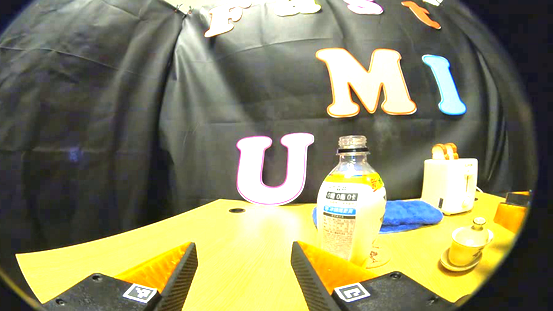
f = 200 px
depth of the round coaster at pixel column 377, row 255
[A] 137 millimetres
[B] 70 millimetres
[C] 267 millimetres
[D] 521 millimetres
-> C
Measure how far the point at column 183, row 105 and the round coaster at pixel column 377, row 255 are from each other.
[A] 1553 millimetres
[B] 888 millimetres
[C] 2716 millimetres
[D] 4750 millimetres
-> B
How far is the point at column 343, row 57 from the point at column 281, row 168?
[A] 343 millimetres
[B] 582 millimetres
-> B
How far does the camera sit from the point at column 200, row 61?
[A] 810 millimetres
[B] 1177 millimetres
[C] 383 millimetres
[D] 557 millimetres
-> A
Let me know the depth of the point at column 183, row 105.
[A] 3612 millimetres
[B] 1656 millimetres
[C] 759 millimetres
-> C
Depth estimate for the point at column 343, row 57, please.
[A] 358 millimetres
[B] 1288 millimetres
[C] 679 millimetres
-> C
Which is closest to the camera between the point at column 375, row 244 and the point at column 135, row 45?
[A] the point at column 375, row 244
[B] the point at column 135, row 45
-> A
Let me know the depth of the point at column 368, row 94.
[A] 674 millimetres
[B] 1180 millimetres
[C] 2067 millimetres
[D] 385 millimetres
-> A
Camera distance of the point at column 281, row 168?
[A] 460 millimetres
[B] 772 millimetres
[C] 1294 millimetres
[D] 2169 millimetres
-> B
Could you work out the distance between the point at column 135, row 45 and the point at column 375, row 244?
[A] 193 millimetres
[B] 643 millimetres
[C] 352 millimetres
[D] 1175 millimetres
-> D
